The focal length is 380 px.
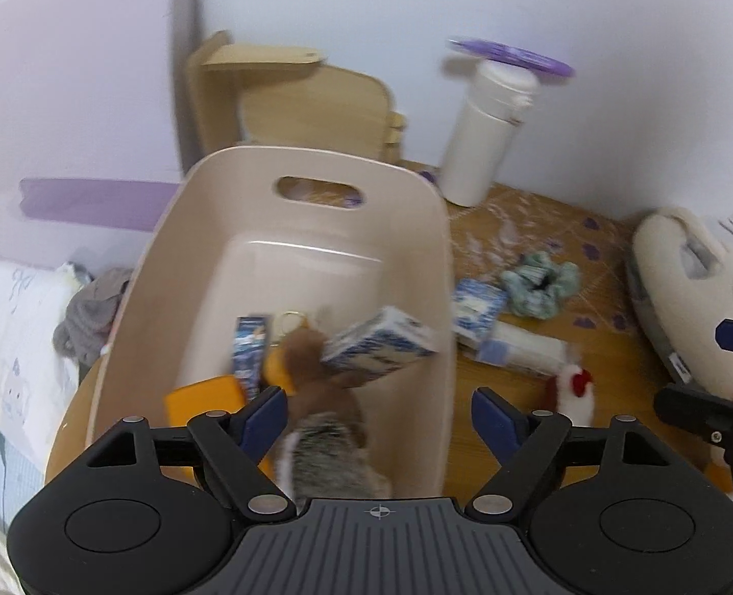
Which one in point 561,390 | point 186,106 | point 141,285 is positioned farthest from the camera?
point 186,106

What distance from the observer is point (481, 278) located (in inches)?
14.94

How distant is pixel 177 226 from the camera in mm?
254

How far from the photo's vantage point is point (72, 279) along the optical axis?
50.6cm

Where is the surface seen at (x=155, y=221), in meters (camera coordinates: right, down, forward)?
(-0.274, -0.099, 0.426)

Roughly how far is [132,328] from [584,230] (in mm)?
510

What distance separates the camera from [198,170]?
262mm

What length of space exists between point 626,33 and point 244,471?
445 millimetres

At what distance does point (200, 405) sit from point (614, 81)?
48.0 cm

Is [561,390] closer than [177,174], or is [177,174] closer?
[561,390]

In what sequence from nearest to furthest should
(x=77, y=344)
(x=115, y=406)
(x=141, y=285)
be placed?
(x=115, y=406)
(x=141, y=285)
(x=77, y=344)

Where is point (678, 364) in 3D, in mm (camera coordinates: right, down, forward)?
(343, 73, 304)

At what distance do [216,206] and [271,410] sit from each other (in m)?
0.24

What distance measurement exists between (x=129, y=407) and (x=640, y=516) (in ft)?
0.87

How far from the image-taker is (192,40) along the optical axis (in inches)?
11.62

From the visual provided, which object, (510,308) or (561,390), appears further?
(510,308)

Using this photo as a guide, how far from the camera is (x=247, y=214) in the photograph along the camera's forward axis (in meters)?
0.33

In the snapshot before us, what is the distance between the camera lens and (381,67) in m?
0.34

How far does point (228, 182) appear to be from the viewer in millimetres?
292

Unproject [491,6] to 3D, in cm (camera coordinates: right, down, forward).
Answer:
(11.5, -27.4, 25.9)

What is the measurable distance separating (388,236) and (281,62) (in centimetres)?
19.4

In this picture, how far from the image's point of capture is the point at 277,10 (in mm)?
287

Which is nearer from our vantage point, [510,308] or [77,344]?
[510,308]
